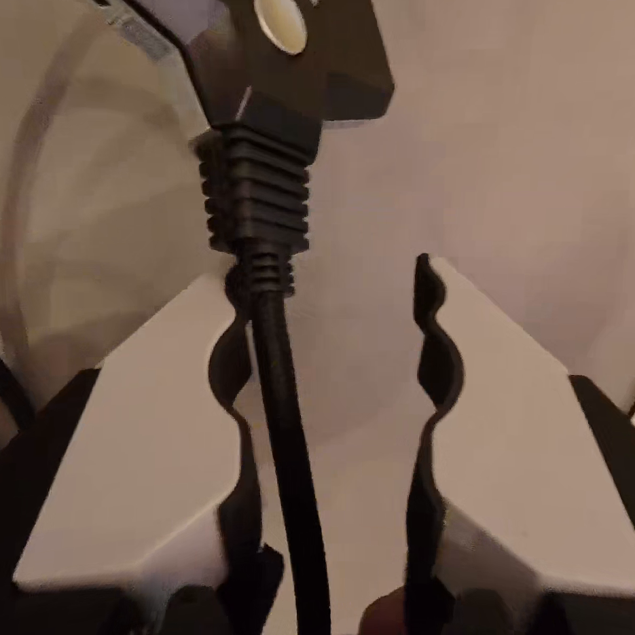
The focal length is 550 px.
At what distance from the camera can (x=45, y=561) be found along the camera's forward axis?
0.213 ft

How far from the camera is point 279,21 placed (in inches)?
4.02

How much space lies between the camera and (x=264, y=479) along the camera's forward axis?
20.7cm

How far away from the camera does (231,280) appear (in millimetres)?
117

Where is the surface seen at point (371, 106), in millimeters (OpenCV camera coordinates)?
(13, -51, 132)

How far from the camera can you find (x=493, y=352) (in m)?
0.10

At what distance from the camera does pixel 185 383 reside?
91mm

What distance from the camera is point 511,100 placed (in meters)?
0.20

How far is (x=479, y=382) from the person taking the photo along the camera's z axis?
0.295ft

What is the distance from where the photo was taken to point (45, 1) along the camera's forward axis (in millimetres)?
173

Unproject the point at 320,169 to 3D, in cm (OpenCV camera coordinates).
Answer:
(0.1, -5.2, 19.1)

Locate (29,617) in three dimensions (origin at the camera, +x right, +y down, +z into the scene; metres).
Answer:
(-0.031, 0.032, 0.060)
